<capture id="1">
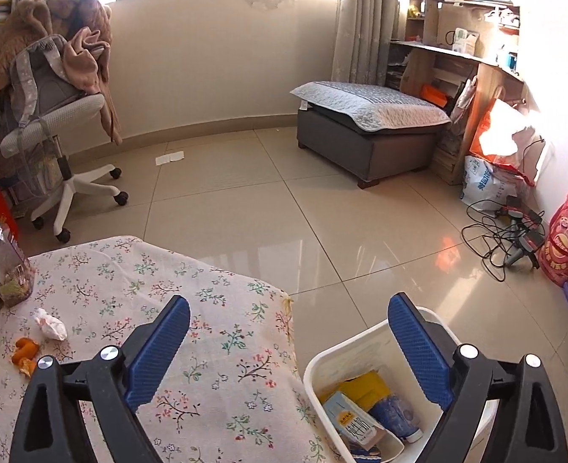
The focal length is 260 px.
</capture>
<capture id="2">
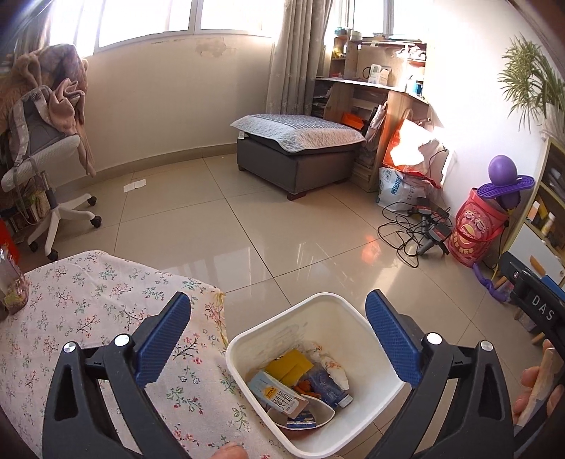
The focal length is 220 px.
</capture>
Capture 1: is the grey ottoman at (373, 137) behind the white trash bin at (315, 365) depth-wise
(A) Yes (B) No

A

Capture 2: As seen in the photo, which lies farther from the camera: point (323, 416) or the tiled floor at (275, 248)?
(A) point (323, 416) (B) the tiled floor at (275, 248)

B

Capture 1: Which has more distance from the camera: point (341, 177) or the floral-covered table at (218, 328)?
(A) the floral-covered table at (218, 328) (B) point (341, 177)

B

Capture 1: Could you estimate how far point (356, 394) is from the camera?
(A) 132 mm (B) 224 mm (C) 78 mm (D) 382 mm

D

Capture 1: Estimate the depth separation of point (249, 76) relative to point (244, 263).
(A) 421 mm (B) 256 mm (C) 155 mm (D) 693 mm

D

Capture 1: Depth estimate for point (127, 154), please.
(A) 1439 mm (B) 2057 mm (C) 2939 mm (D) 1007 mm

A

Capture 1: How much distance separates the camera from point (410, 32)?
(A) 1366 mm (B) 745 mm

A

